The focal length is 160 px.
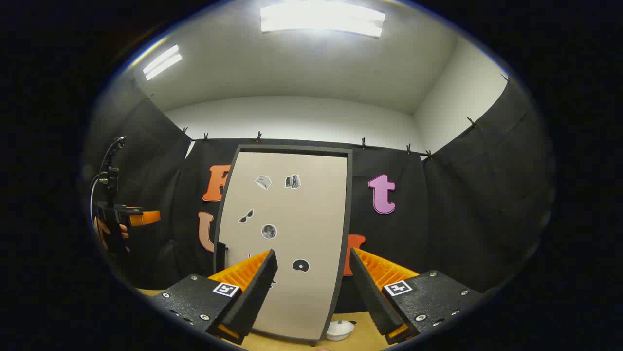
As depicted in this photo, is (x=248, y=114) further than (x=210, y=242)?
Yes

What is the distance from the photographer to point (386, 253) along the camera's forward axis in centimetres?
77.0

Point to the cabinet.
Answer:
(287, 234)

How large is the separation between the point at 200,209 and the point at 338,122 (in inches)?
73.06

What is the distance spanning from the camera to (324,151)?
520mm

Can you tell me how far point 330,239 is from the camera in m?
0.409

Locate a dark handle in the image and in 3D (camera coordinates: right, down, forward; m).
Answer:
[220,251], at (-0.277, 0.245, 0.364)

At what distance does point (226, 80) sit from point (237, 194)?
7.271 ft

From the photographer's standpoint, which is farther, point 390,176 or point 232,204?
point 390,176

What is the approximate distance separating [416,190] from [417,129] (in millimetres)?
1639

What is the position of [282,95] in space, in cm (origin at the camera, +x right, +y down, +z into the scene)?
(-45.2, -141.4, 199.5)

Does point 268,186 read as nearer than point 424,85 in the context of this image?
Yes

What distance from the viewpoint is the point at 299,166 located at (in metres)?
0.498

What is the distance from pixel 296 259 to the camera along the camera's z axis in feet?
1.258

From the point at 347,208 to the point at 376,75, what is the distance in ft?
6.723

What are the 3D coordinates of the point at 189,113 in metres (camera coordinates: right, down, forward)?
(-2.185, -1.323, 1.863)

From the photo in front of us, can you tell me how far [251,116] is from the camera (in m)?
1.764

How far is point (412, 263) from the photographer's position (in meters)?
0.712

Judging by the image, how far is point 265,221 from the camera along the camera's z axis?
0.426 meters
